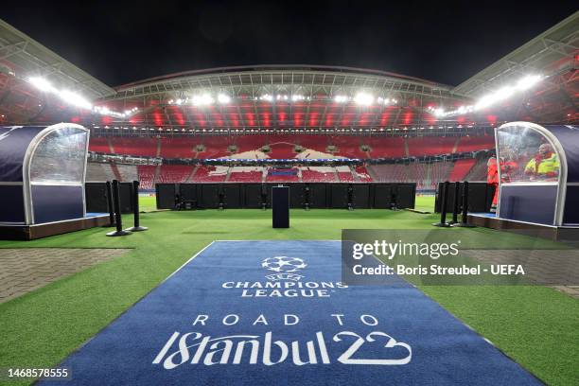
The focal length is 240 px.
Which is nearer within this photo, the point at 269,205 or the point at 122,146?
the point at 269,205

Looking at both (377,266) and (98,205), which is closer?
(377,266)

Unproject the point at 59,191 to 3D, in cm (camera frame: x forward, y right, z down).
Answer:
(713, -672, -4)

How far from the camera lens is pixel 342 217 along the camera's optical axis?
35.8 ft

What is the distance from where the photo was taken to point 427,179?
3575 cm

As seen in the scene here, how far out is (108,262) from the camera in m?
4.46

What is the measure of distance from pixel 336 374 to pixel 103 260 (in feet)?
15.7

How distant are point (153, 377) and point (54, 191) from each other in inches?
312

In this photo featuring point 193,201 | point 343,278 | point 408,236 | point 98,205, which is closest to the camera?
point 343,278

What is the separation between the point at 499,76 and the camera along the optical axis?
78.8ft

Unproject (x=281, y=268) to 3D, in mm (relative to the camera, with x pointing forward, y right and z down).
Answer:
(4066, -134, 1251)

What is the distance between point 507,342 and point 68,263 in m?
6.31

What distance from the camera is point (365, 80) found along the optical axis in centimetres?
2936

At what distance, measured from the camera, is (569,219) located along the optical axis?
6.17 metres

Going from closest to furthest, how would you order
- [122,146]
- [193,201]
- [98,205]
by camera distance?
[98,205] < [193,201] < [122,146]

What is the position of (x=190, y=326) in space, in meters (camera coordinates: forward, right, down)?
(2.33, -0.94, 1.28)

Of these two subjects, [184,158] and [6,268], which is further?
[184,158]

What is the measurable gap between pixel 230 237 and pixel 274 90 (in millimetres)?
28451

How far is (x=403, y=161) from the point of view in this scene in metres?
36.6

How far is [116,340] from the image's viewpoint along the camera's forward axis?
7.01 feet

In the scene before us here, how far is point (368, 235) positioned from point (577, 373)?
5.30 m

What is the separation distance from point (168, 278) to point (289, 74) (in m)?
28.6

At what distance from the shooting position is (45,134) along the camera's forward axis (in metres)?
6.68
